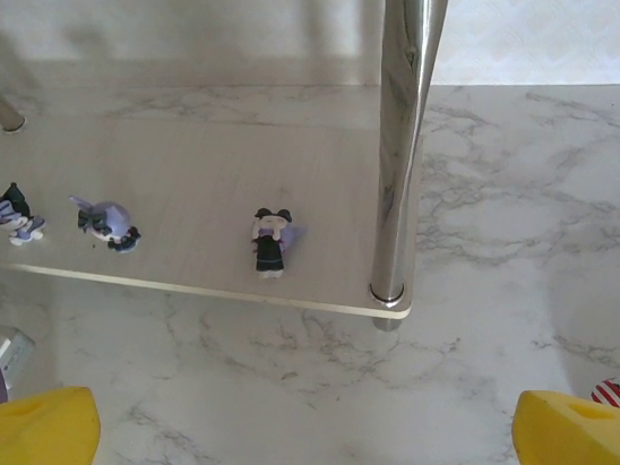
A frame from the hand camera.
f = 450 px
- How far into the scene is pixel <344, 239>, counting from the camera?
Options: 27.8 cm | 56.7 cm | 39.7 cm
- 39.7 cm
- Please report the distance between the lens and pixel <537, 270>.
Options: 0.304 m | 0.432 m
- 0.432 m
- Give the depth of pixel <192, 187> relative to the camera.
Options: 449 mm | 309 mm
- 449 mm
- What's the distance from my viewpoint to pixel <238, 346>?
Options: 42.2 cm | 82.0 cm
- 42.2 cm
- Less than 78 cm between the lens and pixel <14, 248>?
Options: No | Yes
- Yes
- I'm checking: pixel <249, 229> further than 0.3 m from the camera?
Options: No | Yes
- Yes
